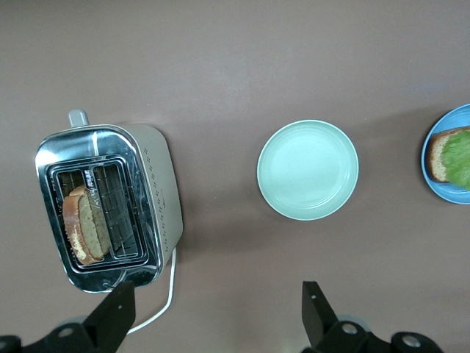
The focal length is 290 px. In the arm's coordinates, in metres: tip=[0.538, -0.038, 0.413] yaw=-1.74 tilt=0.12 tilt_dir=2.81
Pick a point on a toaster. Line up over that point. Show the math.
Toaster: pixel (121, 162)
Going straight down, the gripper lands at: (236, 166)
Offset right in the picture ≈ -0.154 m
Offset up in the picture ≈ 0.040 m
Picture right, in the arm's axes = (cos(yaw), sin(yaw)) = (cos(-1.74), sin(-1.74)) = (-0.168, -0.986)
Picture up, in the arm's axes = (-sin(yaw), cos(yaw)) = (0.986, -0.168)
Move = offset right * picture right + offset up * picture up = -0.154 * (-0.168, -0.986) + 0.040 * (0.986, -0.168) = (0.065, 0.145) m
Target = tip + move = (0.538, -0.038) + (0.065, 0.145) = (0.603, 0.107) m
Length of the move = sqrt(0.065^2 + 0.145^2) = 0.159 m
Lined up before moving (within 0.02 m)? 0.159 >= 0.02, so no
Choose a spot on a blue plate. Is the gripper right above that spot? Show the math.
Blue plate: pixel (307, 163)
Going straight down, the gripper lands at: (236, 166)
Offset right in the picture ≈ 0.143 m
Offset up in the picture ≈ 0.005 m
Picture right, in the arm's axes = (cos(yaw), sin(yaw)) = (cos(-1.74), sin(-1.74)) = (-0.168, -0.986)
Picture up, in the arm's axes = (-sin(yaw), cos(yaw)) = (0.986, -0.168)
Move = offset right * picture right + offset up * picture up = 0.143 * (-0.168, -0.986) + 0.005 * (0.986, -0.168) = (-0.019, -0.142) m
Target = tip + move = (0.538, -0.038) + (-0.019, -0.142) = (0.519, -0.180) m
Length of the move = sqrt((-0.019)^2 + (-0.142)^2) = 0.143 m
Lined up (within 0.02 m)? 0.143 >= 0.02, so no
